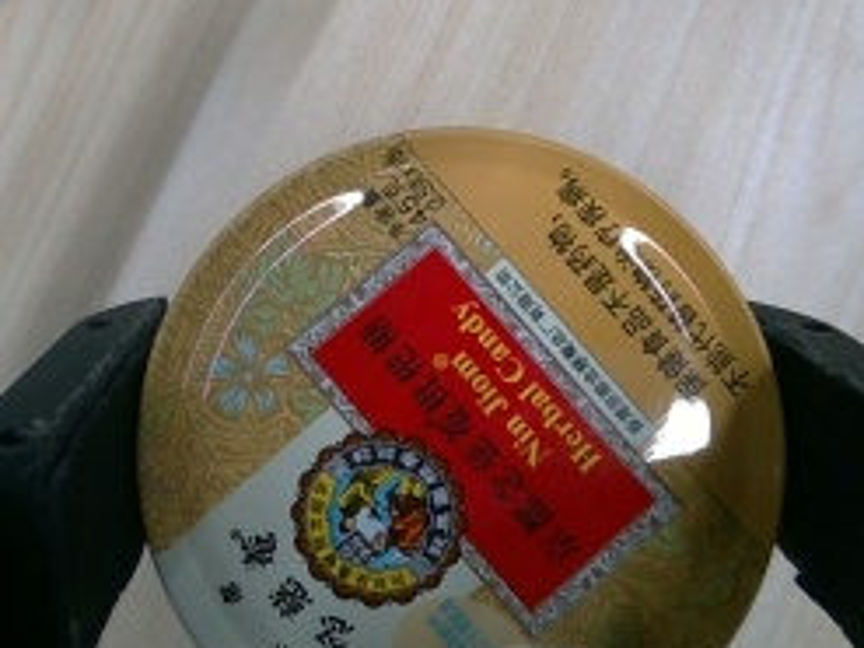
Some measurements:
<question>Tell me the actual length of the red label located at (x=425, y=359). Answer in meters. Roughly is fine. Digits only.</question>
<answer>0.03</answer>
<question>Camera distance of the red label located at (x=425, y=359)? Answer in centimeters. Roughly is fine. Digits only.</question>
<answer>8</answer>
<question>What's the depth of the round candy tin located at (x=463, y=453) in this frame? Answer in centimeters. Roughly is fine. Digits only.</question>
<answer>8</answer>
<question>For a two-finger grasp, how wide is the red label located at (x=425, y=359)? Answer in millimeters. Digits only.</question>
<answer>13</answer>
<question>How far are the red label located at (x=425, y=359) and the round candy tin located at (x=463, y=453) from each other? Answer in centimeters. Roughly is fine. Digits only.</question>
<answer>1</answer>
